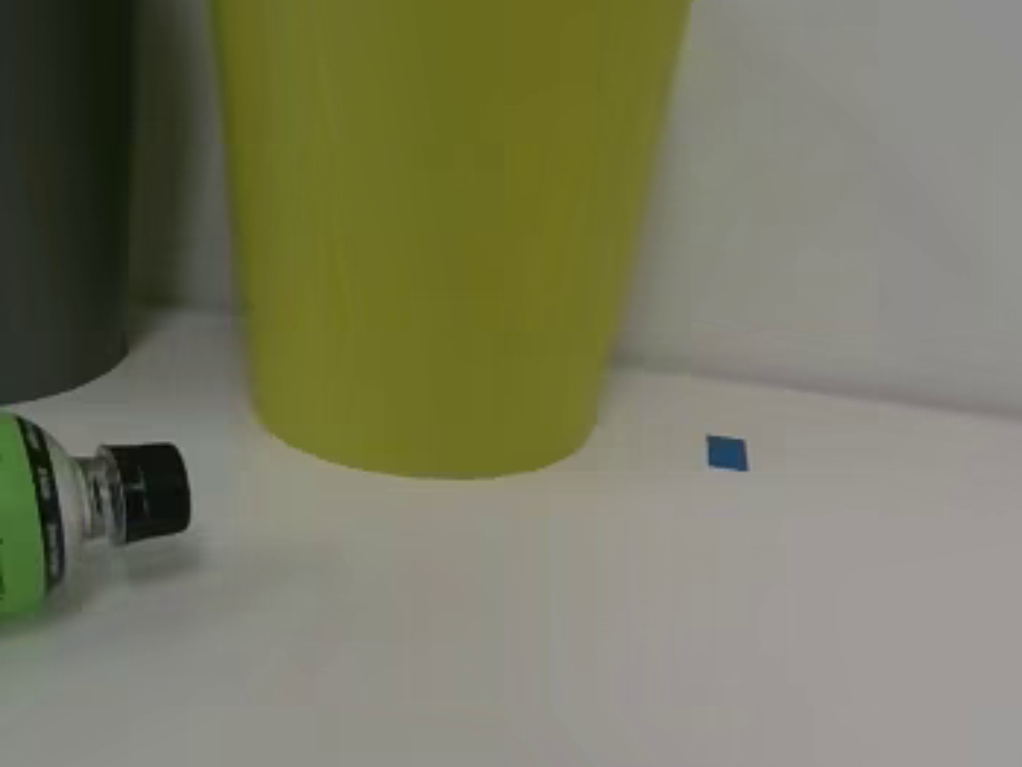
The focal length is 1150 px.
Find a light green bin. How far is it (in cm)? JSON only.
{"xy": [449, 139], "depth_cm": 40.6}
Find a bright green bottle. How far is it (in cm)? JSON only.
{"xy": [30, 513], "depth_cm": 32.5}
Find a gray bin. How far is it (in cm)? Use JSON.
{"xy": [30, 83], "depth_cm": 42.7}
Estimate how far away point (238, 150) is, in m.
0.44
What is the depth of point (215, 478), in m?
0.45
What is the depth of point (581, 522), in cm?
46.4
